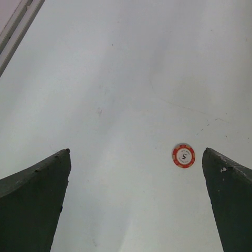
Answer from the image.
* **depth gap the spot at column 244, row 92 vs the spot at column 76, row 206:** 0.067 meters.
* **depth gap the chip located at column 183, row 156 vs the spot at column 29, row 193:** 0.283 meters.
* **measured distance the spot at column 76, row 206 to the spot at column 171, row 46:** 0.324 meters.
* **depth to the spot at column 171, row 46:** 0.421 meters.
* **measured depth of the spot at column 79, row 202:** 0.350 meters.
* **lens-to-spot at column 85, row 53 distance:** 0.401 meters.
